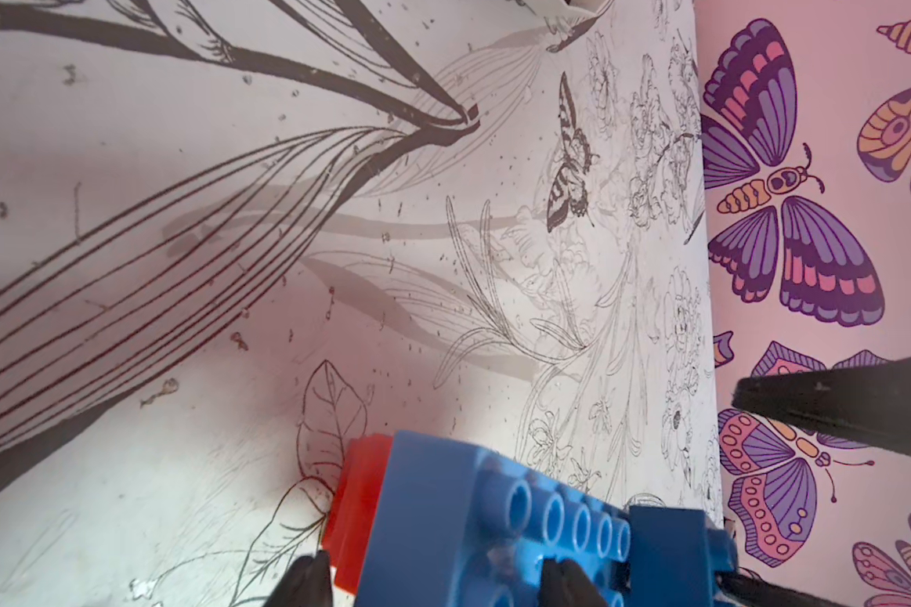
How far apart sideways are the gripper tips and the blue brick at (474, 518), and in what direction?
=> 6 millimetres to the right.
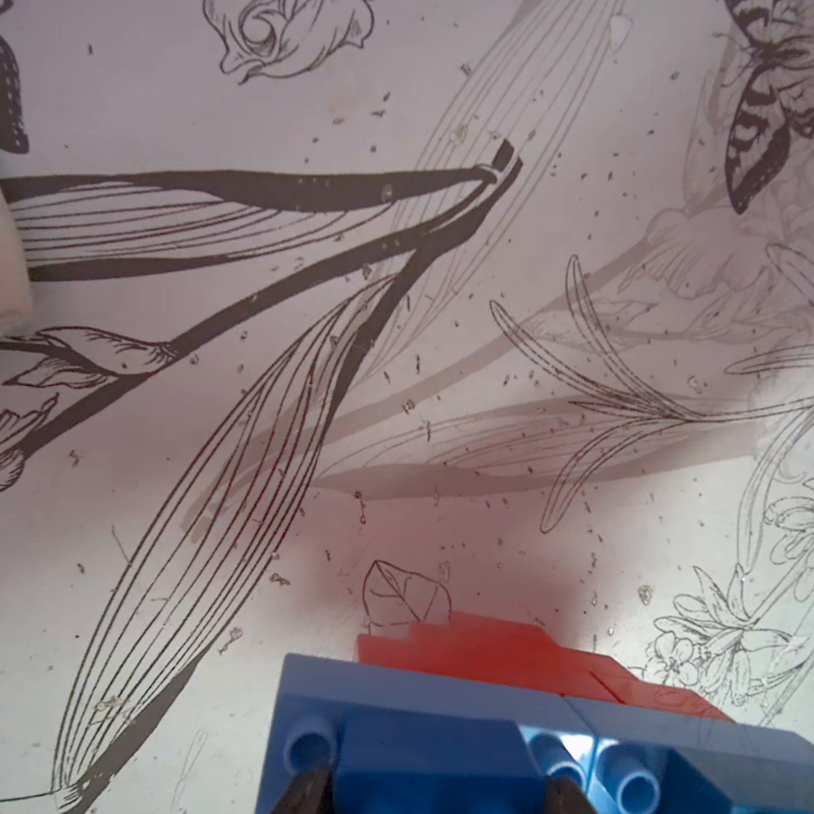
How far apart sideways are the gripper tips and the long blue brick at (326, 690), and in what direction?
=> 21 millimetres to the left.
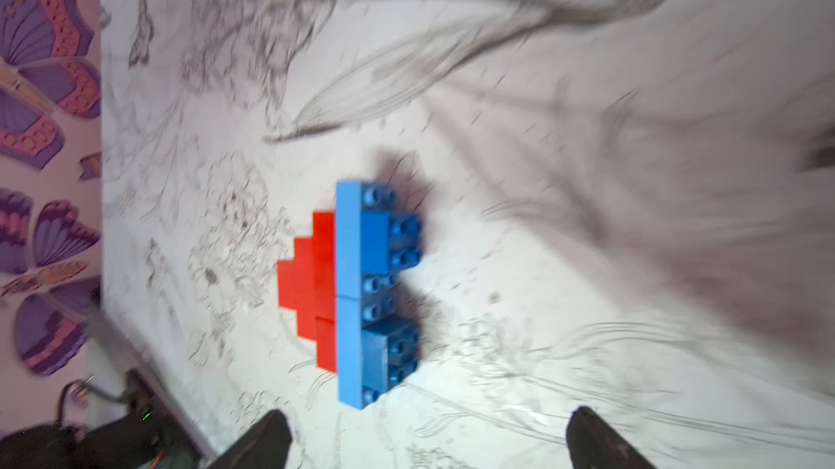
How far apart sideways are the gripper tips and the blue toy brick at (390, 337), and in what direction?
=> 23 millimetres to the left.
